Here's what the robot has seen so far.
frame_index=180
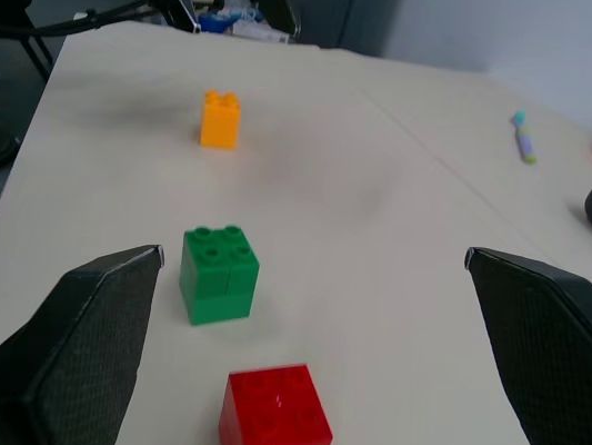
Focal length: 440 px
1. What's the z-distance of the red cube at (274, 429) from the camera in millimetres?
148mm or so.
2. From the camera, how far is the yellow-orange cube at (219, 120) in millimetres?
It's about 366mm away.
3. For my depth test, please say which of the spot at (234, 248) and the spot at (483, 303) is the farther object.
The spot at (234, 248) is the farther one.
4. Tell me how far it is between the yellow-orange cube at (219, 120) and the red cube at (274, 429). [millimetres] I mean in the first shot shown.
I get 274mm.
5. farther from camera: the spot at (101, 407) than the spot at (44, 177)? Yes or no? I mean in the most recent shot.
No
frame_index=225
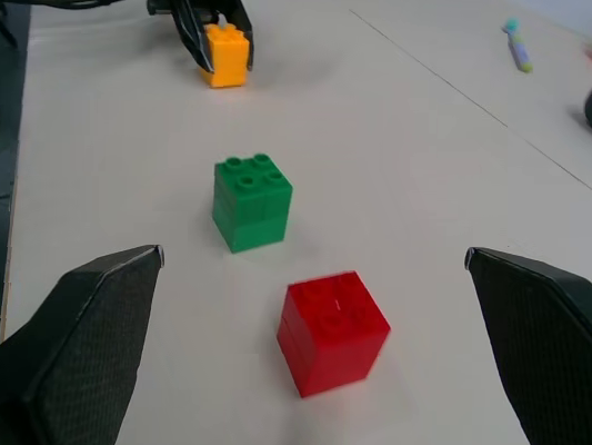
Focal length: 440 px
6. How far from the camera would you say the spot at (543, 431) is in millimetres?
It's roughly 72mm from the lens.
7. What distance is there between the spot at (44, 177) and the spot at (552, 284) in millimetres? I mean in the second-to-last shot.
They're about 313mm apart.
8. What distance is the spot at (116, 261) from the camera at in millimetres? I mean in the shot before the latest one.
81mm or so.
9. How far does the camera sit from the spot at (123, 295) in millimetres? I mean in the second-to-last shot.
Maybe 79mm.
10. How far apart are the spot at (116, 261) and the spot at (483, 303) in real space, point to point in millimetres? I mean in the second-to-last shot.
About 76mm.
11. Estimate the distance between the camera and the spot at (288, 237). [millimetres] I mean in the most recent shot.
The camera is 252mm from the spot at (288, 237).
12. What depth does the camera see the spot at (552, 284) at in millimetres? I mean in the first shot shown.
Looks like 73mm.
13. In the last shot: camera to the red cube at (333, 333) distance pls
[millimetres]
It's about 163mm away.
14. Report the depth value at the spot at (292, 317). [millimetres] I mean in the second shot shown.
It's about 176mm away.
